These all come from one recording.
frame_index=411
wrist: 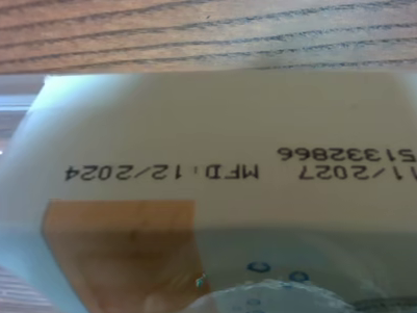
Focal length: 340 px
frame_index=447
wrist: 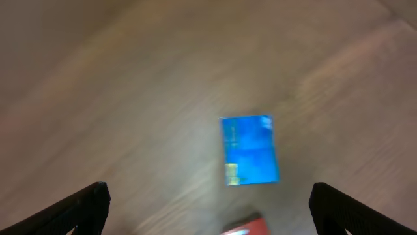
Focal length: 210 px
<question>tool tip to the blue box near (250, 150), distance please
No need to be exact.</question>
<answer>About 269 mm</answer>
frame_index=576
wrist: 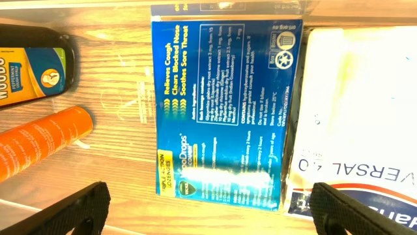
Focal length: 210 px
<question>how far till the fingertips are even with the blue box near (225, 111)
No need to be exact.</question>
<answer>About 40 mm</answer>
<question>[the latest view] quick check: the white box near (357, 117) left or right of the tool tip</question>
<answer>Right</answer>
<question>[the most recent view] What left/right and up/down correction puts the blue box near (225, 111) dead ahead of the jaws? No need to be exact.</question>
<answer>11 mm to the right / 23 mm up</answer>
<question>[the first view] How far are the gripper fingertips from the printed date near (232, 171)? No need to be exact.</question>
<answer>About 58 mm</answer>
